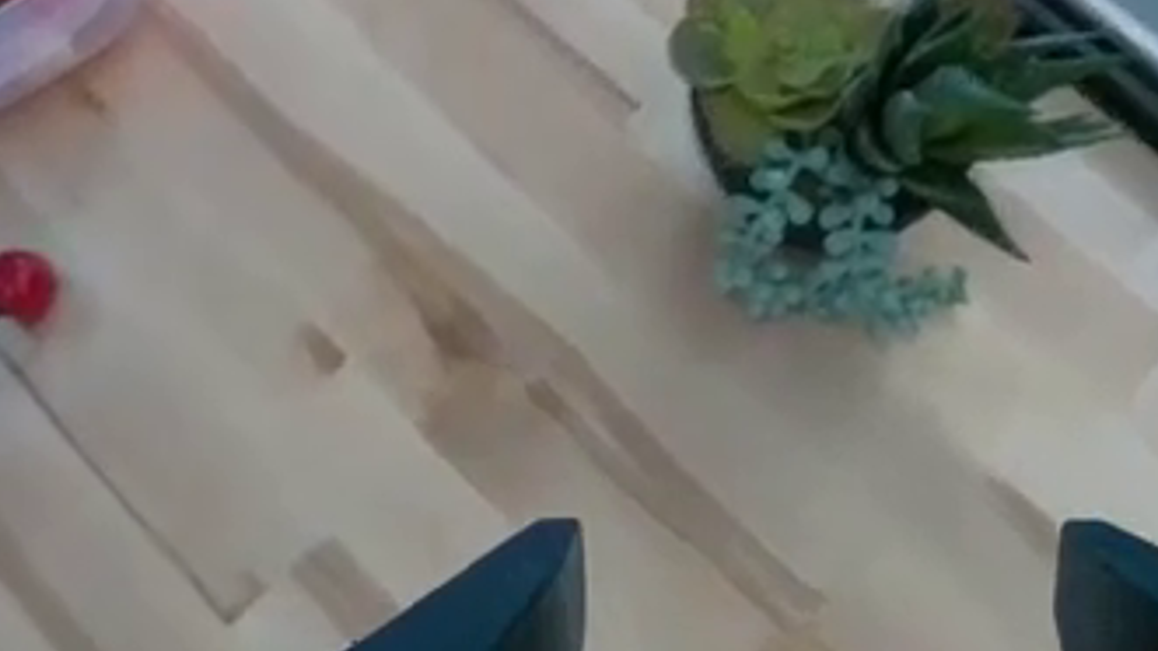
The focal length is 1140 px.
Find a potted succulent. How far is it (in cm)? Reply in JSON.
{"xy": [869, 75], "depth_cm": 34.2}
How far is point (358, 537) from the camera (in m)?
0.382
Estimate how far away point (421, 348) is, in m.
0.404
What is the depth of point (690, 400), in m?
0.402
